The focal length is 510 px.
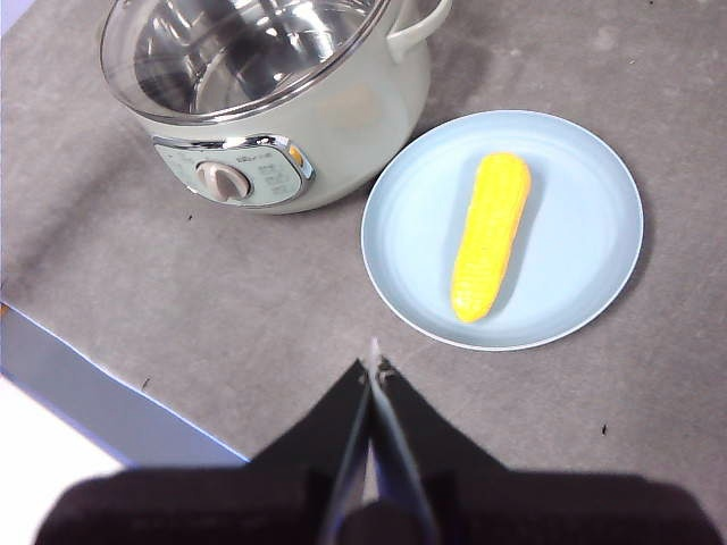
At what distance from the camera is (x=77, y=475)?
0.41 meters

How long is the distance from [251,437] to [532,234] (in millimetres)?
259

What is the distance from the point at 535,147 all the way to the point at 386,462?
0.36m

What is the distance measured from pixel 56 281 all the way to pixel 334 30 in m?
0.36

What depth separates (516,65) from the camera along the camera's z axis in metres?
0.46

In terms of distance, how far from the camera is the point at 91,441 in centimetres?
42.2

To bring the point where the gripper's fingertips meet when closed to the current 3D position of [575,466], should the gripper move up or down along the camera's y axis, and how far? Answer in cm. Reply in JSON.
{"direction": "down", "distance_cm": 9.5}

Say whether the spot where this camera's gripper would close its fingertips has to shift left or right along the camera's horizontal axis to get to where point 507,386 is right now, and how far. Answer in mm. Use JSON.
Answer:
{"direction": "right", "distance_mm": 91}

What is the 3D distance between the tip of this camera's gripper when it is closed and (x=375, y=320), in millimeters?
261

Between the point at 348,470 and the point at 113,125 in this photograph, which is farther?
the point at 113,125

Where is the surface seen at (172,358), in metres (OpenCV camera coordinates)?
(-0.167, 0.073, 0.428)

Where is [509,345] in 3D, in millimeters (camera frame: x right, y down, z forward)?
(92, 50, 344)

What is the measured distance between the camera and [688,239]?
358 millimetres

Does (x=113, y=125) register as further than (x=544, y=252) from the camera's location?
Yes

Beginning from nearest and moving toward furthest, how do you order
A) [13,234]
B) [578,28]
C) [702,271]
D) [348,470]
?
[348,470], [702,271], [578,28], [13,234]

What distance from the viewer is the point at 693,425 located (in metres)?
0.31

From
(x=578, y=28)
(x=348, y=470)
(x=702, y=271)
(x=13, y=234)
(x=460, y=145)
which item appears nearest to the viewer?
(x=348, y=470)

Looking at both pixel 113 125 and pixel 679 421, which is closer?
pixel 679 421

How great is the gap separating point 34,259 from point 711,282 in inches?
23.37

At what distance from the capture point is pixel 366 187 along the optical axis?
447 millimetres

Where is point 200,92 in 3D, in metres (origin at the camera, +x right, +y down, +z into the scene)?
(-0.155, -0.160, 0.461)

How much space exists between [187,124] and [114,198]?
8.99 inches

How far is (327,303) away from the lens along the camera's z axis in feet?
1.35

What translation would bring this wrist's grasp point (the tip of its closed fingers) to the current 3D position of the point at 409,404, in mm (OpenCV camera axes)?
(7, 1, -32)

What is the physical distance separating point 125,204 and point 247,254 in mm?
161

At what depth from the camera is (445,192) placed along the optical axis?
1.376 ft

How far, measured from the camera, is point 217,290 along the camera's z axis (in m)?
0.45
